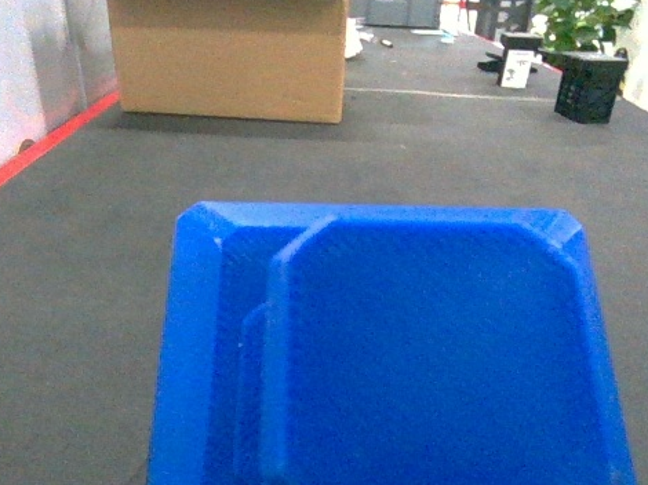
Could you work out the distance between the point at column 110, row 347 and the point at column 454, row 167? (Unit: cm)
68.3 cm.
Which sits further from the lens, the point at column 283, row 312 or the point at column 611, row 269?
The point at column 611, row 269.
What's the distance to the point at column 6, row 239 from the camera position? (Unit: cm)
65.0 cm.
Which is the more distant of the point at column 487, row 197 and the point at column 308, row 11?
The point at column 308, row 11.
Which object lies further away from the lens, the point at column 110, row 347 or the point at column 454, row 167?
The point at column 454, row 167.
